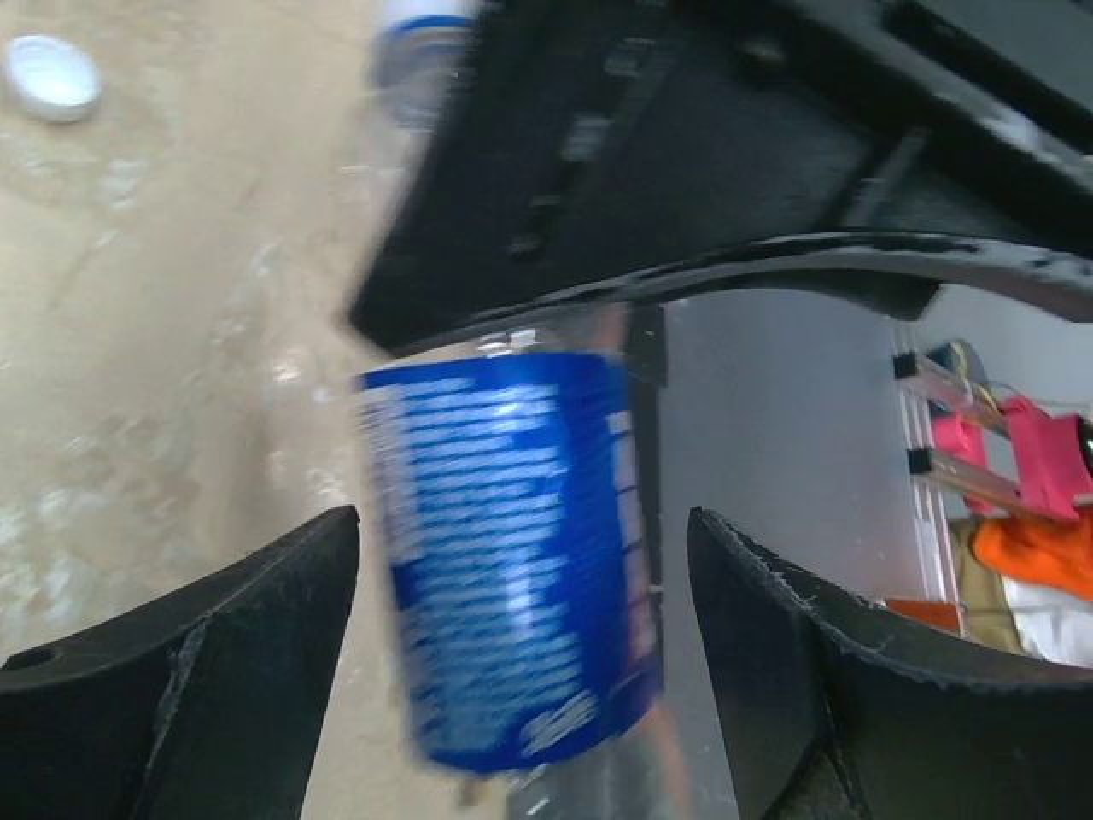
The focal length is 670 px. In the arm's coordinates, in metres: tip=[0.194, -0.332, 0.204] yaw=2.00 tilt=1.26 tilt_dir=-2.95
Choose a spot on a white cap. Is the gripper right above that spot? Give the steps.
White cap: pixel (52, 76)
Going straight down, the gripper lands at: (520, 525)
Gap right in the image: about -0.122 m
Gap up in the image: about 0.199 m
Image right, in the arm's axes = (cos(yaw), sin(yaw)) = (cos(2.00), sin(2.00)) = (-0.416, 0.909)
Image up, in the arm's axes = (-sin(yaw), cos(yaw)) = (-0.909, -0.416)
Move = gap right * image right + gap up * image up = -0.122 * (-0.416, 0.909) + 0.199 * (-0.909, -0.416) = (-0.130, -0.194) m
New position = tip + move = (0.194, -0.332) + (-0.130, -0.194) = (0.064, -0.526) m
Length of the move = sqrt((-0.130)^2 + (-0.194)^2) = 0.234 m
Lined up (within 0.02 m)? 0.234 >= 0.02, so no
